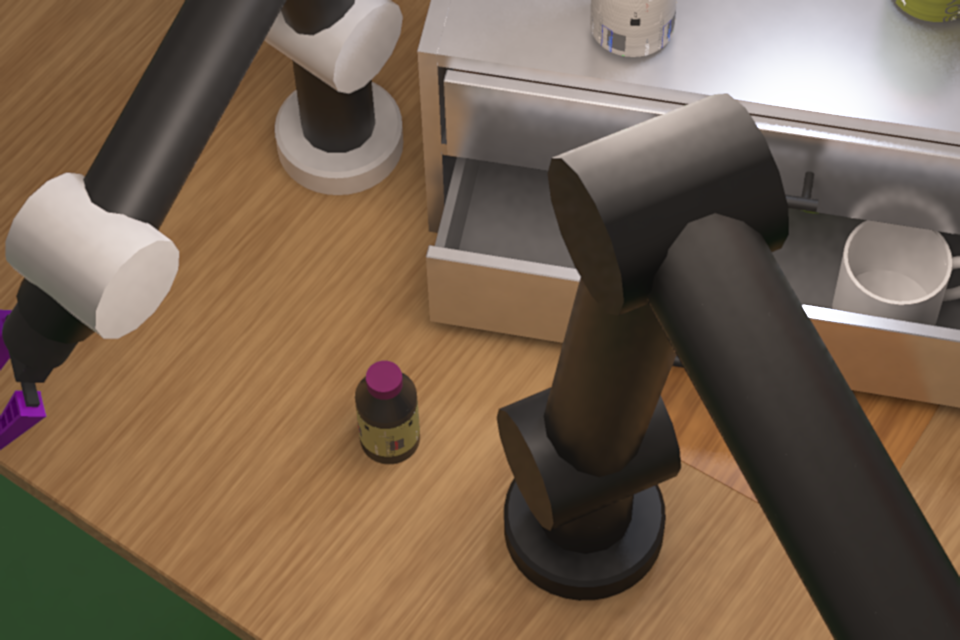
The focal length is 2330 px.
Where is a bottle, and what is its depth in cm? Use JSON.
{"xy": [387, 414], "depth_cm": 193.7}
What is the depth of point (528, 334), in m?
2.042
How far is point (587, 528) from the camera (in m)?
1.878
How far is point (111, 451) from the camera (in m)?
2.015
